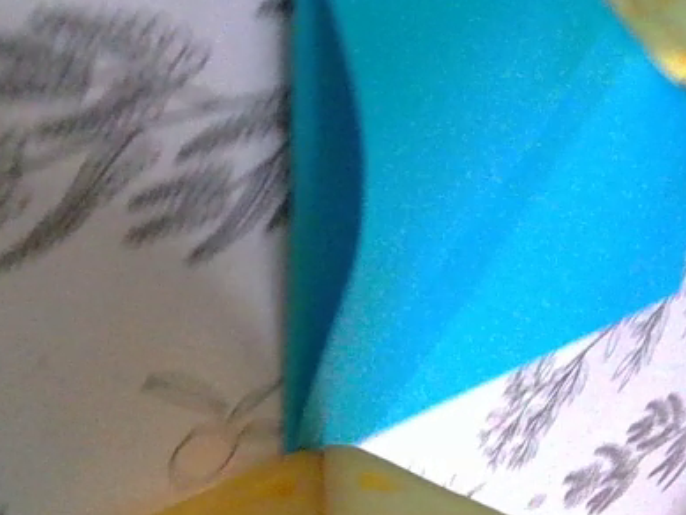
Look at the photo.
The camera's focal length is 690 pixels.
**what depth is the spot at pixel <662, 277> at
a. 220 mm
b. 89 mm
c. 140 mm
d. 345 mm**
c. 140 mm

**which one is more distant the spot at pixel <99, 512> or the spot at pixel <535, 381>
a. the spot at pixel <535, 381>
b. the spot at pixel <99, 512>**
a. the spot at pixel <535, 381>

**Is the spot at pixel <639, 260> more remote from the camera than the spot at pixel <94, 201>?
a. No
b. Yes**
b. Yes

**quick q: the spot at pixel <415, 191> under 40 mm from the cam?
a. No
b. Yes**
a. No

**how far apart the spot at pixel <94, 201> and the spot at pixel <99, 512>
a. 55 mm
b. 35 mm
c. 130 mm
d. 84 mm**
b. 35 mm

**Tell me how far into the scene the spot at pixel <494, 154> sits, measured from the camera.
a. 198 mm
b. 94 mm**
b. 94 mm

**Between the spot at pixel <639, 260> and the spot at pixel <415, 191>, how far is it?
a. 65 mm
b. 30 mm**
a. 65 mm

